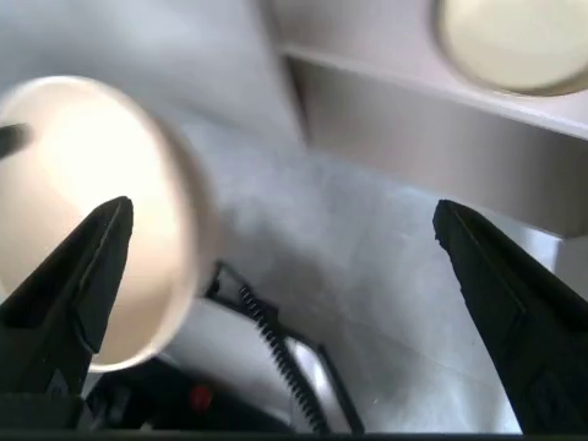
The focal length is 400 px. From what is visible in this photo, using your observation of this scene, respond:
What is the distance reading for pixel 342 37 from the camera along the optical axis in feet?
1.189

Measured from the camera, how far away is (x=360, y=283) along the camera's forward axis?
72.8cm

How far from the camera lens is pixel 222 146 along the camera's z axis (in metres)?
0.803

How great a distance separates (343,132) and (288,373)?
0.348 metres

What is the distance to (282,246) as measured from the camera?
764 millimetres

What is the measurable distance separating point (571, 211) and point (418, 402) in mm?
385

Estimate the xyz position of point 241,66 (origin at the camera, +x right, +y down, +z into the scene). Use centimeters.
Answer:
(-5.2, -15.4, 39.6)

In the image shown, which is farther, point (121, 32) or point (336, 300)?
point (336, 300)

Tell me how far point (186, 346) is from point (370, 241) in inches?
14.38

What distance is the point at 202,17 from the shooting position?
322mm

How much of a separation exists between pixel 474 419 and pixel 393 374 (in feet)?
0.458

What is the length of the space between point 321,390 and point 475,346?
0.328m

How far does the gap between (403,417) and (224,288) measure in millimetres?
394

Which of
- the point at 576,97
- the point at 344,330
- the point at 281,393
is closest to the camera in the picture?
the point at 576,97

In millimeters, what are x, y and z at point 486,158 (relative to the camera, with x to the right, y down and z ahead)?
(261, -84, 567)

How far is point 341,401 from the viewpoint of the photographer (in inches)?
19.89

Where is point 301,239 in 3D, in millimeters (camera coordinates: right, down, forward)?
(14, 36, 758)

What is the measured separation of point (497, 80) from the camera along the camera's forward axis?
33.2 centimetres

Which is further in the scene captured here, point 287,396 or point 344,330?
point 344,330

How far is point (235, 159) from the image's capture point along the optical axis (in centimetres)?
79.5

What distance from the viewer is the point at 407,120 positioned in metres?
0.591

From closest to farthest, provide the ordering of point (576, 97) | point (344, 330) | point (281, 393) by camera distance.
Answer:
point (576, 97) < point (281, 393) < point (344, 330)

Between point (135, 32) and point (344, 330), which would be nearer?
point (135, 32)
